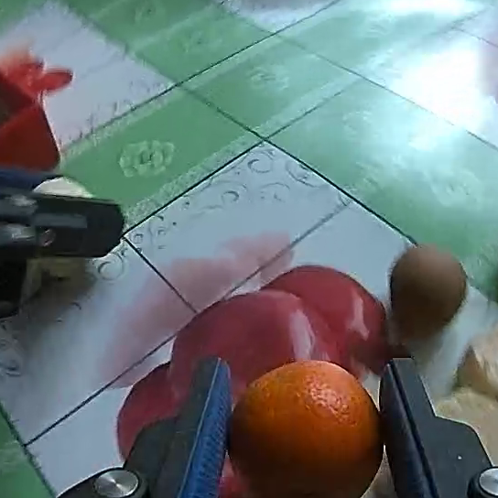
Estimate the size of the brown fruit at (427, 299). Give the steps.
True span ≈ 2.6 cm
Edges: (427, 245), (427, 336)
Span in the image = 336 − 245 = 91 px
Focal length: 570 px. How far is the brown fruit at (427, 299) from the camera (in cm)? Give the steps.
Depth = focal length × true span ÷ span in the image = 570 × 2.6 ÷ 91 = 16.3 cm
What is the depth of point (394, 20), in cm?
27.6
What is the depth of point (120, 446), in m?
0.145
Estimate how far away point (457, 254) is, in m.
0.181
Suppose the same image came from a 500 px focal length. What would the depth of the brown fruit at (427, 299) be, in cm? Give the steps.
Depth = focal length × true span ÷ span in the image = 500 × 2.6 ÷ 91 = 14.3 cm
